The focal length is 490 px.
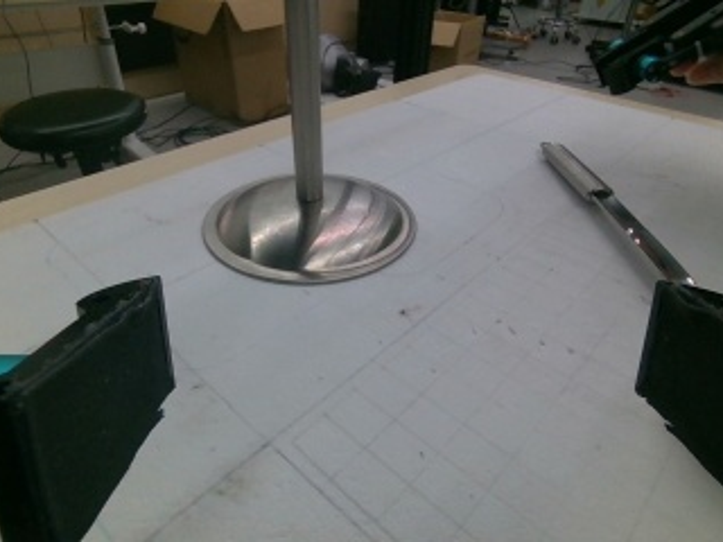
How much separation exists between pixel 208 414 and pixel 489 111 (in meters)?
0.480

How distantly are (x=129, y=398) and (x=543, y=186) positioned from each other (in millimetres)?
399

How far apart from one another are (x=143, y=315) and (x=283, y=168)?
0.360 m

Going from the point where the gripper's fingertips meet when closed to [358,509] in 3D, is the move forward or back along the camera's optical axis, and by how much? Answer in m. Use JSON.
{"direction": "forward", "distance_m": 0.070}

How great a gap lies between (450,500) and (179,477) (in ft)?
0.348

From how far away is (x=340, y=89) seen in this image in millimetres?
2477

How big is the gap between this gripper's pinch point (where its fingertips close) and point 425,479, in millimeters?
113

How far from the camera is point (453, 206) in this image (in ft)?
1.240

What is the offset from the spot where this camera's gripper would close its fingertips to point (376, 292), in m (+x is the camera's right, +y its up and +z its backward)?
(0.001, -0.005, -0.176)

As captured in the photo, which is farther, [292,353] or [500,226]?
[500,226]

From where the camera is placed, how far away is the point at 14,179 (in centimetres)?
173.6

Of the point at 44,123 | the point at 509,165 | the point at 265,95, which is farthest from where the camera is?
the point at 265,95

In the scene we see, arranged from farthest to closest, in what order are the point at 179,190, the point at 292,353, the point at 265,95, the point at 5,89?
the point at 265,95 → the point at 5,89 → the point at 179,190 → the point at 292,353

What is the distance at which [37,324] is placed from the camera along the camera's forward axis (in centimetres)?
25.7

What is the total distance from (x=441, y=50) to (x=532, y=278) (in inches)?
97.84

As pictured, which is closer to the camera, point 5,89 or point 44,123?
point 44,123

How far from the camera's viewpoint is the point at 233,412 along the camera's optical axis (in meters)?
0.217

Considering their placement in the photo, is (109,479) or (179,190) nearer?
(109,479)

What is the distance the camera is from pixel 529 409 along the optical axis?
226 millimetres

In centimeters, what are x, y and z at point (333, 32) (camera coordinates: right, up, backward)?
(-17.5, 147.5, -302.4)

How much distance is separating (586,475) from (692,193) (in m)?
0.321

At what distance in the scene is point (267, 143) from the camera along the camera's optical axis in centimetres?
46.5

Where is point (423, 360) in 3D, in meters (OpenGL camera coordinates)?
(0.031, -0.045, -0.248)

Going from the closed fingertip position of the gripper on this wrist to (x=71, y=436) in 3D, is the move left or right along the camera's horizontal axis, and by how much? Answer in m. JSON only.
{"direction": "left", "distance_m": 0.044}

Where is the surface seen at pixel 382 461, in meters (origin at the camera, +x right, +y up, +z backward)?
(0.009, -0.078, -0.201)

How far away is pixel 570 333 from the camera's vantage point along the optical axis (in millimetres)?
268

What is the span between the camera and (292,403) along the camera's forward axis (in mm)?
223
